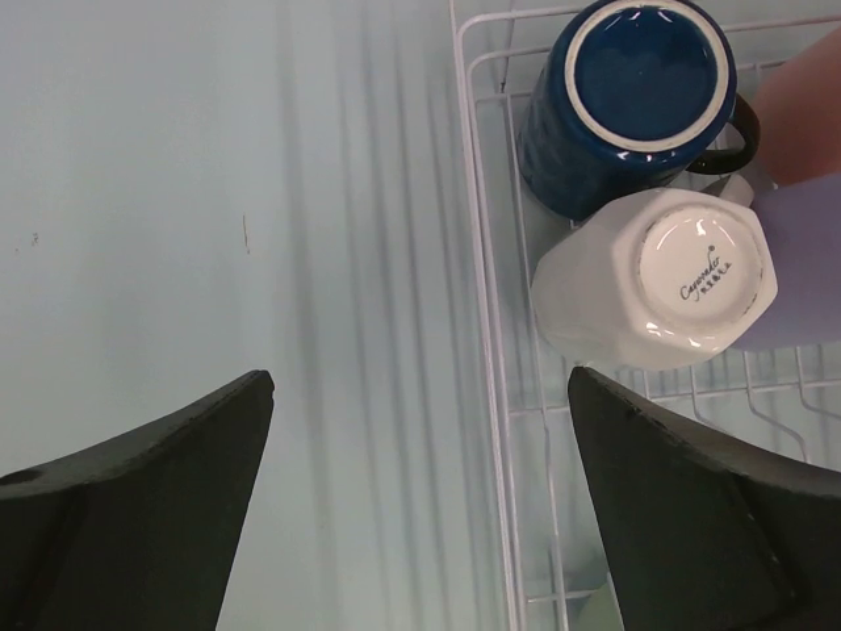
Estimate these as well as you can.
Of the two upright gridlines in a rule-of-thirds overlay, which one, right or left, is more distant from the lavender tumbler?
left
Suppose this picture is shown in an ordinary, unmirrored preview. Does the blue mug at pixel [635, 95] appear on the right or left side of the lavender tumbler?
left
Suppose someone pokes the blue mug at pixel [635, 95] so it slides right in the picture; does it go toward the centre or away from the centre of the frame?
away from the centre
